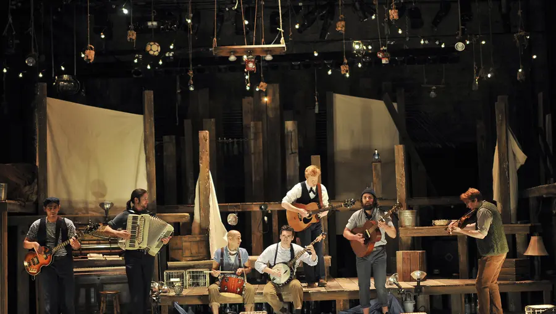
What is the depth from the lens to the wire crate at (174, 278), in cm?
1152.3
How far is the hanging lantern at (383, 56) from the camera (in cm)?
1196.9
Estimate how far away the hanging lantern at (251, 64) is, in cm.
1018.8
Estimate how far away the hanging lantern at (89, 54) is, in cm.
1090.6
